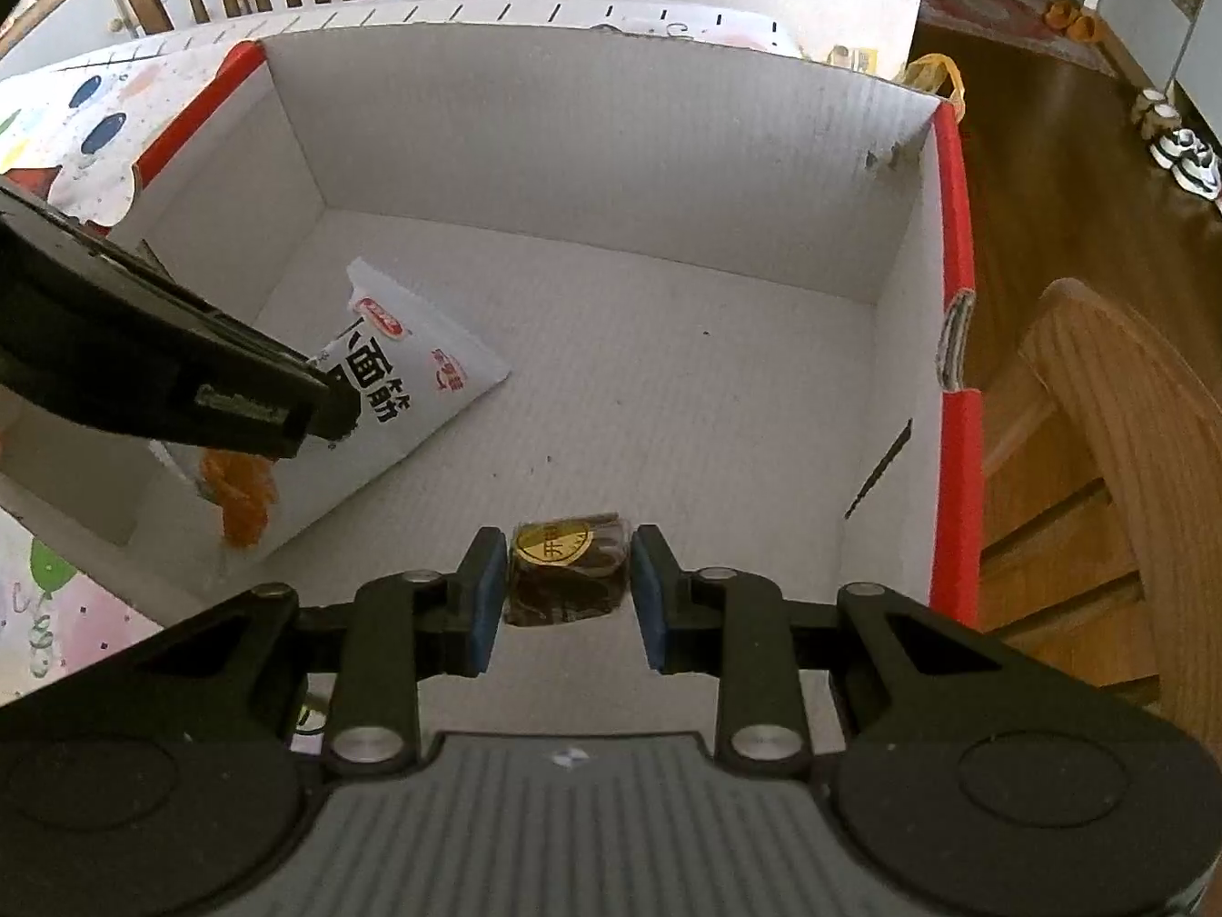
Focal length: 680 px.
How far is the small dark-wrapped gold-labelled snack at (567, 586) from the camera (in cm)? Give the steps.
Real size ≈ 2.3 cm
Endpoints: (559, 520), (572, 623)
Apparent size = √((572 − 559)² + (623 − 520)²) = 104 px
Depth = focal length × real size / apparent size = 680 × 2.3 / 104 = 15.0 cm
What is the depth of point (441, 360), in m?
0.245
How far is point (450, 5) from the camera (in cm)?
45.2
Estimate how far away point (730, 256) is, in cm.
27.3
